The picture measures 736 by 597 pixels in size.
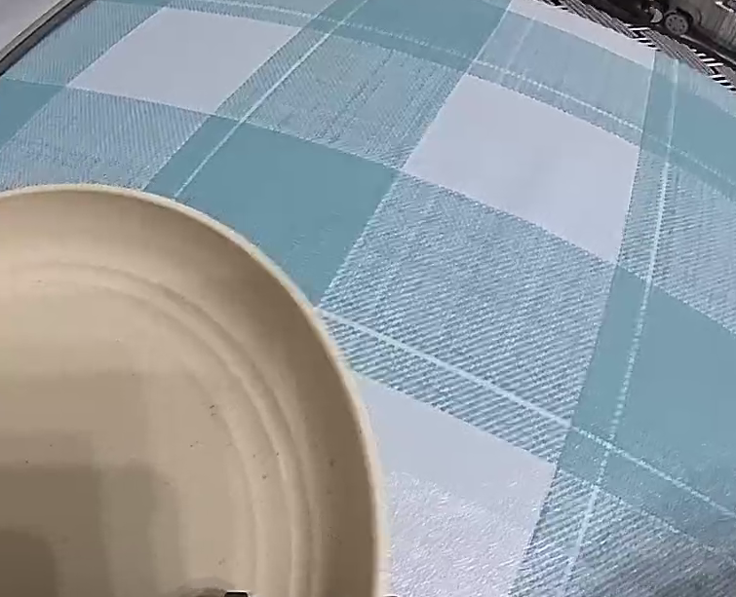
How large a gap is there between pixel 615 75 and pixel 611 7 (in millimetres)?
1264

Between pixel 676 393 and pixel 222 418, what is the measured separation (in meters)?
0.131

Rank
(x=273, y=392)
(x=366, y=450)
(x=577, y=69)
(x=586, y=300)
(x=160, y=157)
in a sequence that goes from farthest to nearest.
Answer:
(x=577, y=69) → (x=160, y=157) → (x=586, y=300) → (x=273, y=392) → (x=366, y=450)

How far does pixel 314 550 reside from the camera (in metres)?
0.118

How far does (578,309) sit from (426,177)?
6.6 cm

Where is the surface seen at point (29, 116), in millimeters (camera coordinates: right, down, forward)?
(-135, -86, 216)

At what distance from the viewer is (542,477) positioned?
0.475ft

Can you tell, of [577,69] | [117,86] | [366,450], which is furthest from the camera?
[577,69]

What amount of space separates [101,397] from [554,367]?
123 millimetres

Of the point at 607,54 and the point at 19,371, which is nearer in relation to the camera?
the point at 19,371

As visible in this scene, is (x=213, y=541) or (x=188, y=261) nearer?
(x=213, y=541)

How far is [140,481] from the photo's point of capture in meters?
0.130

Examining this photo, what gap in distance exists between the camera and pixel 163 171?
195mm

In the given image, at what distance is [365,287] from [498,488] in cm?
6.7

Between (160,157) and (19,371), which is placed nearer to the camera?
(19,371)

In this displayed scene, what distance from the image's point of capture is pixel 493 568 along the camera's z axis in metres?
0.131

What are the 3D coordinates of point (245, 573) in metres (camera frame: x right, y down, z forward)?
(-0.027, 0.060, 0.120)

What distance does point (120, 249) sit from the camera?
0.154m

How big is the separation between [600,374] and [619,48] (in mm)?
200

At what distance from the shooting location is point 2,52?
41.2 centimetres

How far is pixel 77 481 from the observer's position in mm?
130

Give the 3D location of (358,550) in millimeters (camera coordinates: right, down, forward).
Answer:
(-1, 49, 110)

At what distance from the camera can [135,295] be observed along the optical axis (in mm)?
153
